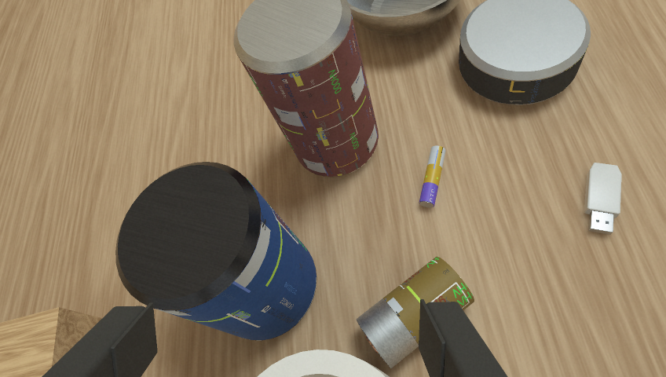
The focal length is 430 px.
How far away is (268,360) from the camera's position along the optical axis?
0.891 ft

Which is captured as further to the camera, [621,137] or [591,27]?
[591,27]

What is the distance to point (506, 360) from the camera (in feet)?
0.795

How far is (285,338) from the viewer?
0.902ft

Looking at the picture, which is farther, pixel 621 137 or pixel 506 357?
pixel 621 137

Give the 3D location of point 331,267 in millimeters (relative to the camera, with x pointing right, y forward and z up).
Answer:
(-1, 289, -53)

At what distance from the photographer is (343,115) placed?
0.844 ft

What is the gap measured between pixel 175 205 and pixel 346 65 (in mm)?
115

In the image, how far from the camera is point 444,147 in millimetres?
311

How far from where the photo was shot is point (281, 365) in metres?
0.221

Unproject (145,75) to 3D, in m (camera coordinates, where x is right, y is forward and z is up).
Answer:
(-0.183, 0.418, 0.111)

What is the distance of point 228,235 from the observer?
0.191 meters

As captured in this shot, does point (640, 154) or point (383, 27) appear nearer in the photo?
point (640, 154)

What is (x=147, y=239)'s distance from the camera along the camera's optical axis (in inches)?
7.86

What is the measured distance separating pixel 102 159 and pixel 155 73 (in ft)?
0.323

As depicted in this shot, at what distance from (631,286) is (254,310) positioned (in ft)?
0.698

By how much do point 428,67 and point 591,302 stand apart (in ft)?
0.670

